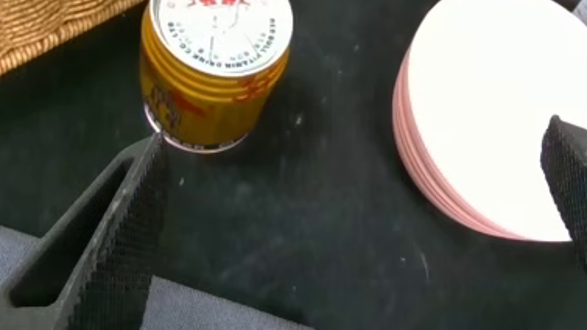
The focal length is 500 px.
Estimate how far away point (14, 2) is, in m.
0.223
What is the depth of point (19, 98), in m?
0.259
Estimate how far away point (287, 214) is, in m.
0.282
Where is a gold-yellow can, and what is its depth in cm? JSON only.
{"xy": [220, 19], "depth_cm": 20.1}
